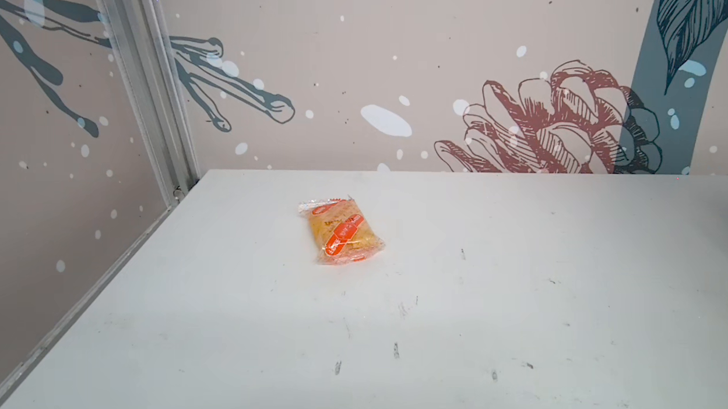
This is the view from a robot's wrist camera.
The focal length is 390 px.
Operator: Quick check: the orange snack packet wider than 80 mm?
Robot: Nope.
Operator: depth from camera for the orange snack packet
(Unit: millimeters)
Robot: 339 mm.
